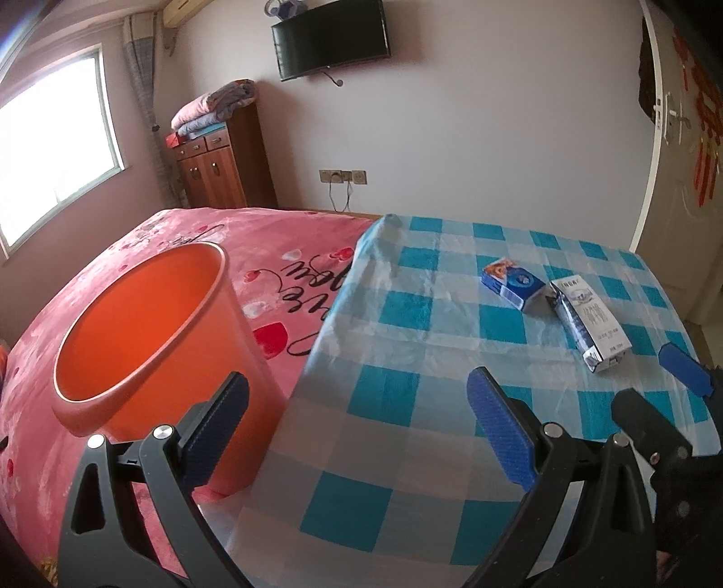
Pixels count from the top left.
Camera distance of the orange bin at 149,335, in millimeters? Digits only. 264
So how much further back is the point at 394,118 than the bed at 271,244, then, in millimeters? Digits only. 573
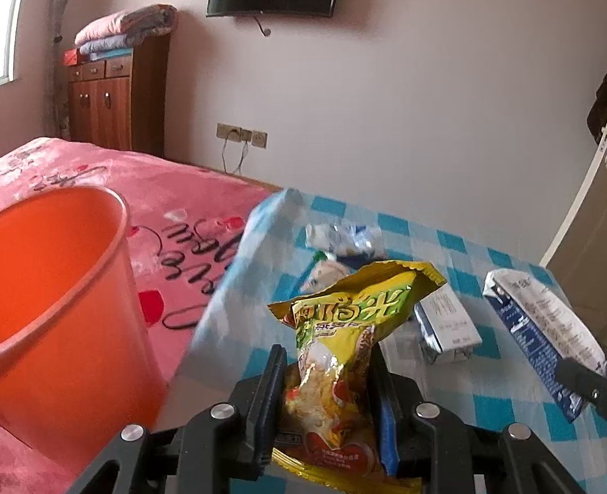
Camera distance of the small white carton at 448,329, in millimeters? Digits only. 280
So how much further back is the pink blanket at 190,214 than the point at 455,241, then, in millimeters? Digits only. 125
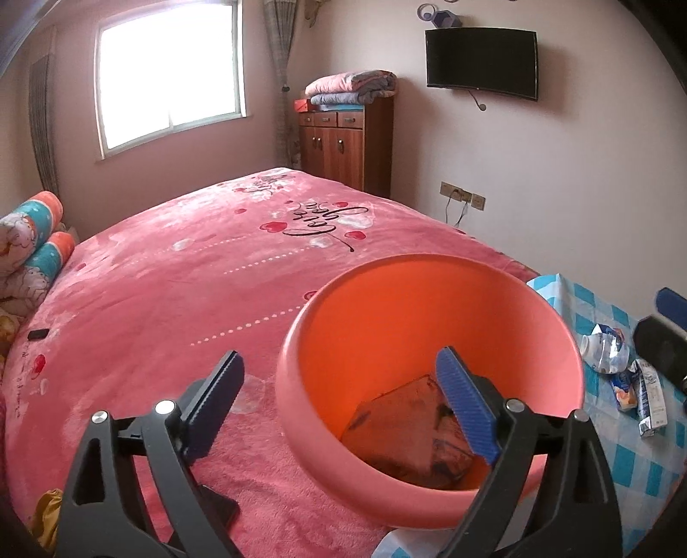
Camera distance of the orange bucket at 430,301, in millimeters? Digits only. 250
So how much further back is the pink bedspread at 172,279 than the dark crumpled packet at 412,434, then, in millimeters? Digits only. 372
